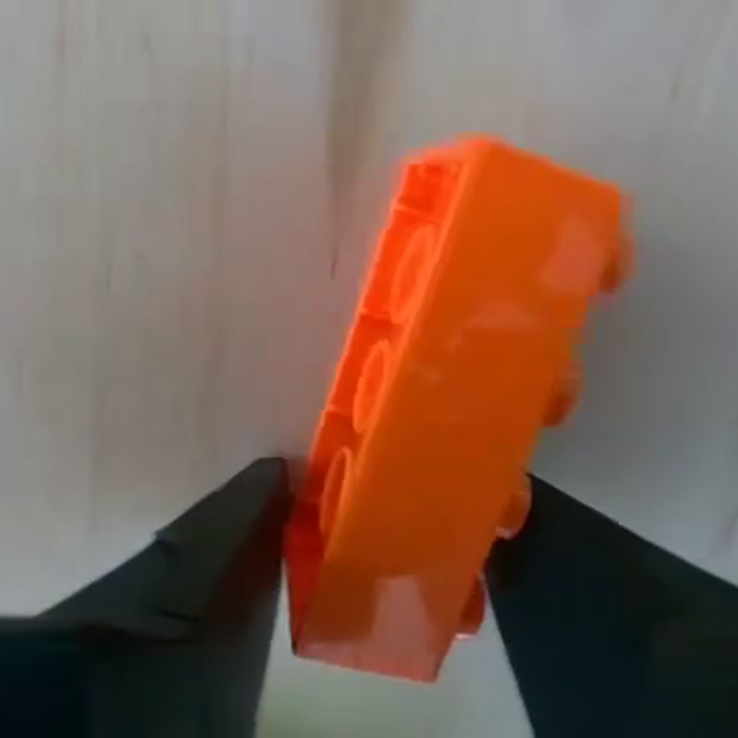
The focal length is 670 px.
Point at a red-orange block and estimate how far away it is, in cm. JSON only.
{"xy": [458, 413], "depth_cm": 7.4}
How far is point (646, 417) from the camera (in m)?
0.110
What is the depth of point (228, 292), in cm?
9.9
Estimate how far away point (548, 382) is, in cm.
7.3
